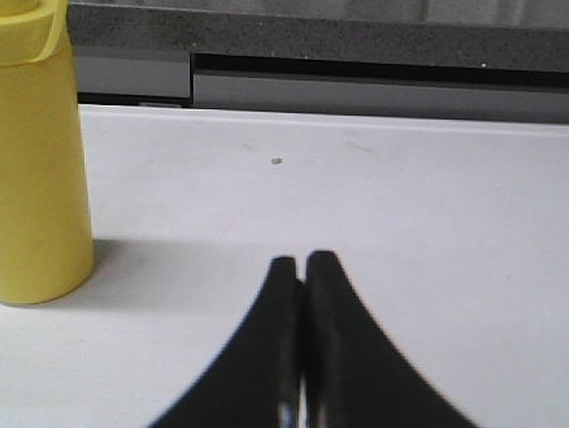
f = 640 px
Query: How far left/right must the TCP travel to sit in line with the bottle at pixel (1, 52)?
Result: Around 143 mm left.
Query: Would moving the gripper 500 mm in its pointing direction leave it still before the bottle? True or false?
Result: false
